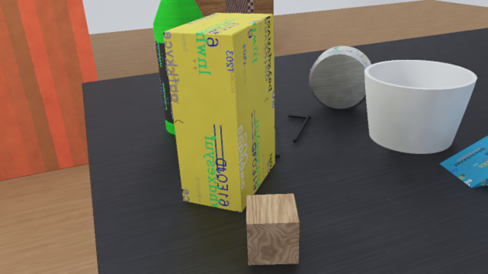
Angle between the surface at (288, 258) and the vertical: 0 deg
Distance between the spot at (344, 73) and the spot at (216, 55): 0.288 meters
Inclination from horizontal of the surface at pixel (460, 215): 0 deg
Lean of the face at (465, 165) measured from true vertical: 63 deg
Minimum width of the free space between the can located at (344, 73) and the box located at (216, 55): 0.171 meters
